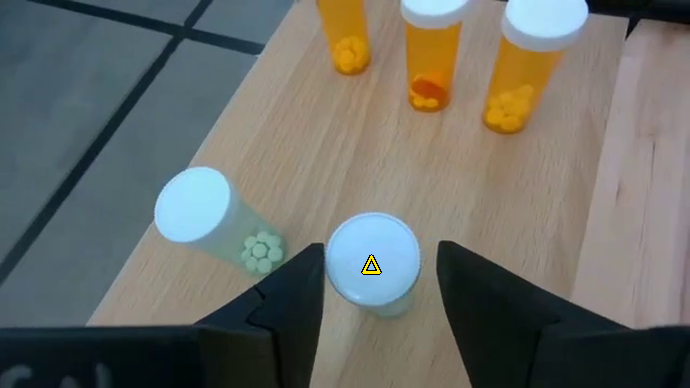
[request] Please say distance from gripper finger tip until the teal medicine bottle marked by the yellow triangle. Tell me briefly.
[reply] Close to 0.017 meters.
